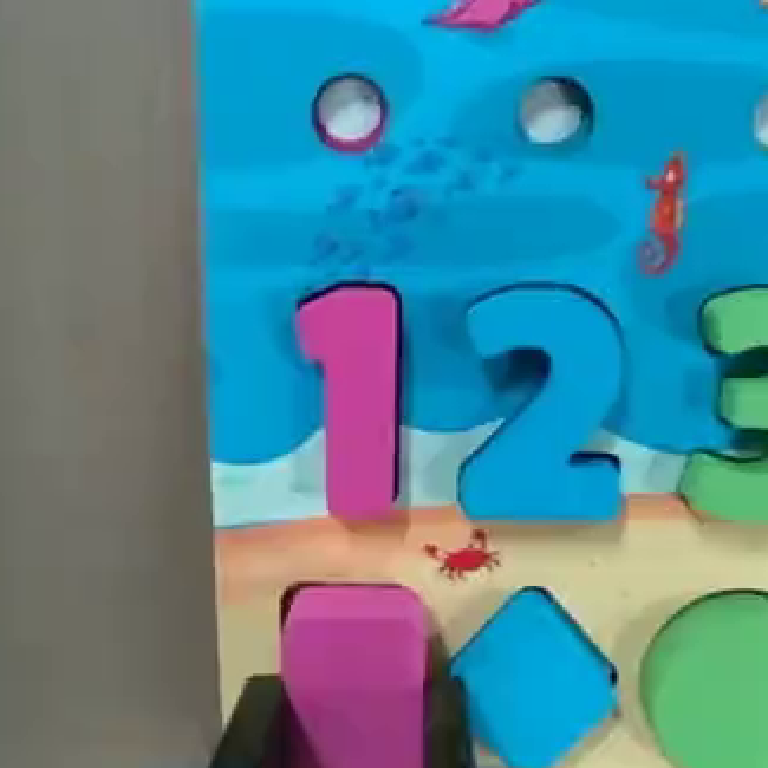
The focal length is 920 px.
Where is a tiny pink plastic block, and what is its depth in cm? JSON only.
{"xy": [353, 639], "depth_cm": 14.6}
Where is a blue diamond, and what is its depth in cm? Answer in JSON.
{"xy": [537, 681], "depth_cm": 16.1}
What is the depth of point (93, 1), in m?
0.148
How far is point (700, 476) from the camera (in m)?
0.153
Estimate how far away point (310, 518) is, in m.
0.161
